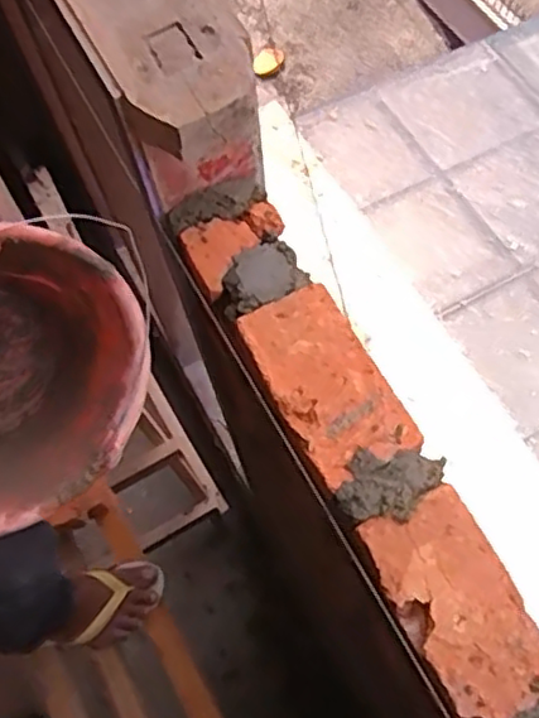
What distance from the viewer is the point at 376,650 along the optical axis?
2549 millimetres

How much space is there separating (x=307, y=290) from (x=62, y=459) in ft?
0.96

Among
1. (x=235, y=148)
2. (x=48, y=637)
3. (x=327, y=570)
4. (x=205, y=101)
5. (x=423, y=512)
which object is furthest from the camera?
(x=327, y=570)

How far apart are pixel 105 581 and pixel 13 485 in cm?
63.4

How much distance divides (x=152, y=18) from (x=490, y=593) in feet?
1.90

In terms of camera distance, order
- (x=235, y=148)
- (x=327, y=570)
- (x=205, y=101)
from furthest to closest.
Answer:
1. (x=327, y=570)
2. (x=235, y=148)
3. (x=205, y=101)

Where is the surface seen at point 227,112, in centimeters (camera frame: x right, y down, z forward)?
(-3.5, -20.6, 62.0)

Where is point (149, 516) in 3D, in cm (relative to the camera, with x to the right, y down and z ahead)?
(-36.4, 47.5, 234.9)

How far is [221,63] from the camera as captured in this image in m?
0.64

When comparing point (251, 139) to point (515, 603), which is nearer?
point (515, 603)

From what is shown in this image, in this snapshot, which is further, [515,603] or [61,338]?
[61,338]

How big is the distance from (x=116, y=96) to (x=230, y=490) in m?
2.38

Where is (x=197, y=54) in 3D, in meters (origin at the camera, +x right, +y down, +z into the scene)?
(-0.063, -0.265, 0.643)

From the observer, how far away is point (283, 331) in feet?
2.48

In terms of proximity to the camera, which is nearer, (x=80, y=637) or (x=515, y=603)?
(x=515, y=603)

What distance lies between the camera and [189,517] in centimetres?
245.9

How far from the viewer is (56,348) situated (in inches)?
31.10

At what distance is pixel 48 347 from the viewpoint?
78.3 centimetres

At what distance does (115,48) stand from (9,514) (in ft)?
1.34

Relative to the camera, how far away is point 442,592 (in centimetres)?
65.2

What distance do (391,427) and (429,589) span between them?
0.14 metres

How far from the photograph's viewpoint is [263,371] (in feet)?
2.43

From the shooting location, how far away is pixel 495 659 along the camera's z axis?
636 millimetres
